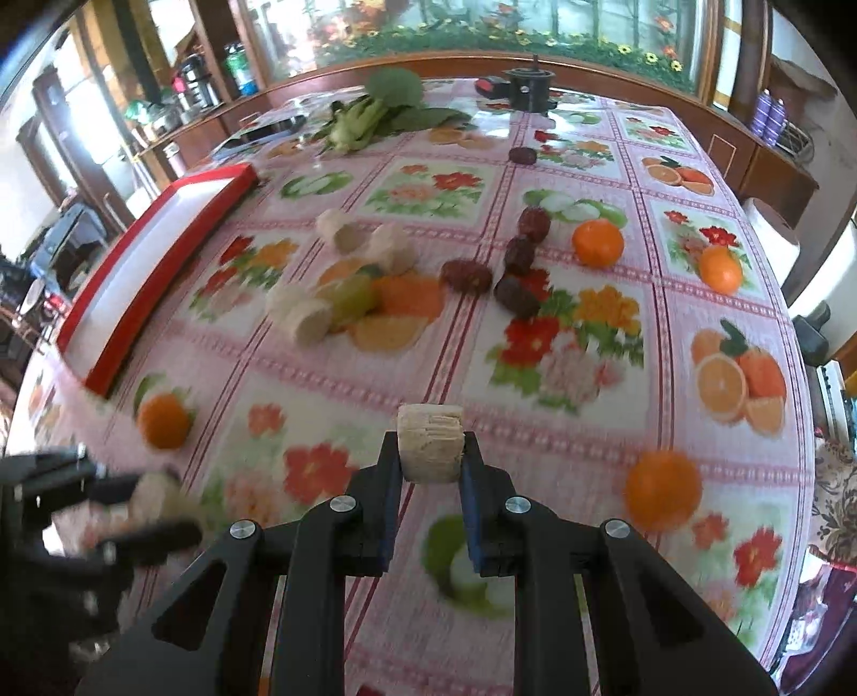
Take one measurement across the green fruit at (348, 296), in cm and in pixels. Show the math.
Physical span ≈ 2.5 cm
Endpoints: (340, 280), (359, 318)
Apparent span = √((359 − 340)² + (318 − 280)²) = 42 px
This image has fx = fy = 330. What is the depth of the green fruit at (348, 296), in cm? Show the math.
Distance from the camera = focal length × physical span / apparent span = 330 × 2.5 / 42 = 19.6 cm
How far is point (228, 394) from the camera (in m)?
0.174
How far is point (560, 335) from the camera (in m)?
0.167
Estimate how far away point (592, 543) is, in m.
0.066
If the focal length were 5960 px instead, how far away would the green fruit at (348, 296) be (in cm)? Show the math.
Distance from the camera = focal length × physical span / apparent span = 5960 × 2.5 / 42 = 354.8 cm
